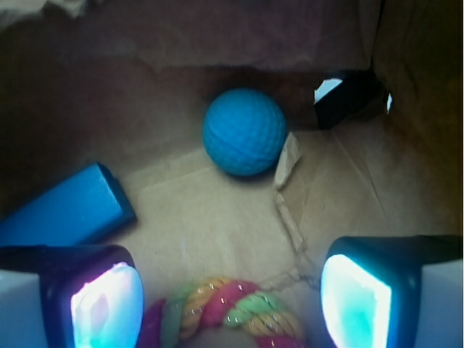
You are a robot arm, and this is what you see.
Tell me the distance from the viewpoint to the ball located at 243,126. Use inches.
4 inches
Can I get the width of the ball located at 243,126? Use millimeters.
36 millimeters
